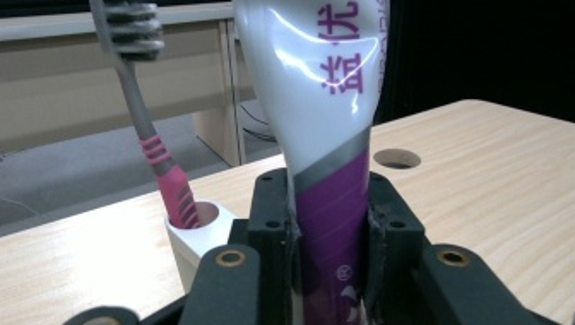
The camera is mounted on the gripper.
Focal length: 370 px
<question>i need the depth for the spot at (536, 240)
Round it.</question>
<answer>I'd estimate 27 cm.</answer>
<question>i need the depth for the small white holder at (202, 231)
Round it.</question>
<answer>I'd estimate 13 cm.</answer>
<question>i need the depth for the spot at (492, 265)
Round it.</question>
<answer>I'd estimate 25 cm.</answer>
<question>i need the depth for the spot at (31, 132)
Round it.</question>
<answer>I'd estimate 128 cm.</answer>
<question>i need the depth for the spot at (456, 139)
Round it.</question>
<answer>I'd estimate 44 cm.</answer>
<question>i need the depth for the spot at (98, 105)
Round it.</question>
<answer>I'd estimate 135 cm.</answer>
